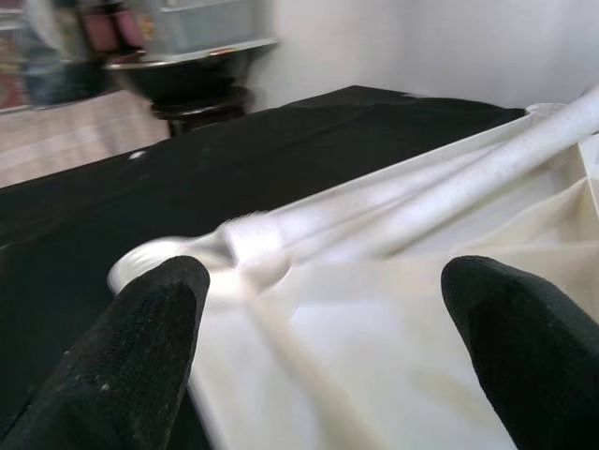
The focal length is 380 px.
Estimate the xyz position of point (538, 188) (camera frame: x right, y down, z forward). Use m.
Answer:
(0.198, -0.028, 0.315)

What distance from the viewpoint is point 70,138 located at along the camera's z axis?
98.8 cm

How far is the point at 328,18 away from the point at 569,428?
86.8cm

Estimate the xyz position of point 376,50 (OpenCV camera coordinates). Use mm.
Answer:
(154, -353, 778)

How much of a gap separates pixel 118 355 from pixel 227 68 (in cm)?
91.5

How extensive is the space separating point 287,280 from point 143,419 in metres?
0.19

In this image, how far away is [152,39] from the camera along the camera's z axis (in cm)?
82.4

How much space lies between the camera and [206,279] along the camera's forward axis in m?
0.10

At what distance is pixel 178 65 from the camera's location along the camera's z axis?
80.0cm

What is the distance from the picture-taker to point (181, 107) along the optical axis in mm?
871

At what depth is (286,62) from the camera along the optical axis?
889 mm

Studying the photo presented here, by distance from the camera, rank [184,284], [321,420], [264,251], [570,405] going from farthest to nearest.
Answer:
[264,251] → [321,420] → [184,284] → [570,405]

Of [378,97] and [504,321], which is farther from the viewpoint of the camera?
[378,97]

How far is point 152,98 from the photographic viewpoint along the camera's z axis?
2.797ft

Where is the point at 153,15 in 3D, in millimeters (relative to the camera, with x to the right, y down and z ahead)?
(-300, -422, 773)

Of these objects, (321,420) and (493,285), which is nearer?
(493,285)

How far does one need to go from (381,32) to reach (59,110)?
79.1 centimetres

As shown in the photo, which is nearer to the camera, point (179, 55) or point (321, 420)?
point (321, 420)

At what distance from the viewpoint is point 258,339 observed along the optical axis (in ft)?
0.71

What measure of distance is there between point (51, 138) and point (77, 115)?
8.6 cm

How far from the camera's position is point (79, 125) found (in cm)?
98.6

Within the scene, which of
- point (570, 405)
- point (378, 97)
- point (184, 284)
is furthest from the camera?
point (378, 97)

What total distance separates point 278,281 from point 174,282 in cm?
17.0
